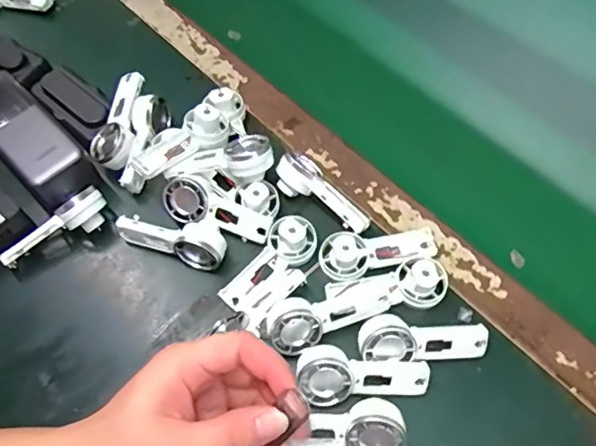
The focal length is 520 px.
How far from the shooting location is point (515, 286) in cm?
42.6

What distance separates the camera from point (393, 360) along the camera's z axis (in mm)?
378

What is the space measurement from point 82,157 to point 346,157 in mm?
231

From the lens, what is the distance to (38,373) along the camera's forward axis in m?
0.39

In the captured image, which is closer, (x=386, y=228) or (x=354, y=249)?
(x=354, y=249)

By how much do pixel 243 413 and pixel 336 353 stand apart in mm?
106

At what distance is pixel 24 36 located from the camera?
57.7 centimetres

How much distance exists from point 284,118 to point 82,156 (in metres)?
0.19

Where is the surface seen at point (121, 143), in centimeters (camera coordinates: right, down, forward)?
(-15.4, -6.9, 45.2)

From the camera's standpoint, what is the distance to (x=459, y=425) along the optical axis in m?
0.38

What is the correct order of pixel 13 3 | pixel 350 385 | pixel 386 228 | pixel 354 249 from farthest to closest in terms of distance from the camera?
pixel 13 3, pixel 386 228, pixel 354 249, pixel 350 385

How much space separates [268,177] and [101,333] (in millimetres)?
186

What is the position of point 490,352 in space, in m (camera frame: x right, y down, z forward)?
(0.144, 0.097, 0.394)

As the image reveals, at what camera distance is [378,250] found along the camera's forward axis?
17.07 inches

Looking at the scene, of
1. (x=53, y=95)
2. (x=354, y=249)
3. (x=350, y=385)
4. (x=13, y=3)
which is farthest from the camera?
(x=13, y=3)

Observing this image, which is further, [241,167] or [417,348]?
[241,167]

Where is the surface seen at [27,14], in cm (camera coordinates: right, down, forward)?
(-30.2, -23.3, 57.7)

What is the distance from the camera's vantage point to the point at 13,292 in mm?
423

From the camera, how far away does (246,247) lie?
437 mm

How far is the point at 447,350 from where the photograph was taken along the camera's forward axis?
1.262 feet

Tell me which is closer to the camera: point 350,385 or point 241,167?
point 350,385

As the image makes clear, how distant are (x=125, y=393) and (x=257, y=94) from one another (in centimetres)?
33.4
